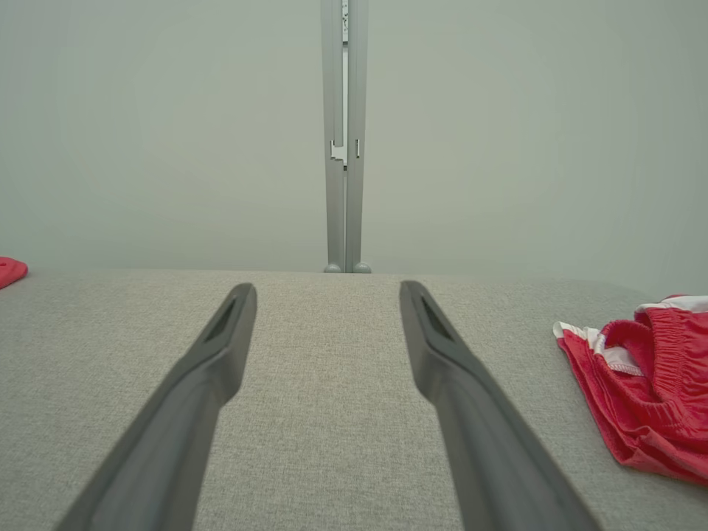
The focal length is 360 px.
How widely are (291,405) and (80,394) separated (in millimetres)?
172

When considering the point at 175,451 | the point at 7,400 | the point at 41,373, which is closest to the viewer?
the point at 175,451

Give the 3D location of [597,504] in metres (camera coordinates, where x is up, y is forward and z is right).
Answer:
(-0.141, 0.223, 0.143)

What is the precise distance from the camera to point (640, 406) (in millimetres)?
254

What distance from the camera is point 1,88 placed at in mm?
639

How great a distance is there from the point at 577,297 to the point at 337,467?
36.9 cm

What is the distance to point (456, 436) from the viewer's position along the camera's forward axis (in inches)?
2.85

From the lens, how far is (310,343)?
336mm

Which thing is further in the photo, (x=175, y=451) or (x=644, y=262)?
(x=644, y=262)

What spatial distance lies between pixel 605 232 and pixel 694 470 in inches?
25.42

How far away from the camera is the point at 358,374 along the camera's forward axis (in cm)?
30.4

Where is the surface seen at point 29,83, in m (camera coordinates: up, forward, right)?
(0.366, 0.636, -0.648)

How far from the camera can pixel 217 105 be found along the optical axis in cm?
66.2

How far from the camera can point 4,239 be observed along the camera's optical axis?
2.562 ft

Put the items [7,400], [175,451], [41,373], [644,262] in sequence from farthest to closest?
[644,262] → [41,373] → [7,400] → [175,451]

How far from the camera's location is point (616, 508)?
0.728 ft

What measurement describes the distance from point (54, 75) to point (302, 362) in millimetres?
778

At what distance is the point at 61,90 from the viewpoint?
2.111 feet

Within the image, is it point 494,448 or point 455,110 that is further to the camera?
point 455,110

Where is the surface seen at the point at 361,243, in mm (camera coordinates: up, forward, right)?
(47, 793, 15)

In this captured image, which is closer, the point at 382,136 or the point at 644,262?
the point at 382,136

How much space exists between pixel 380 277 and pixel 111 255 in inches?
26.65

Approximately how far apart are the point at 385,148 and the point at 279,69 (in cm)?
24.1
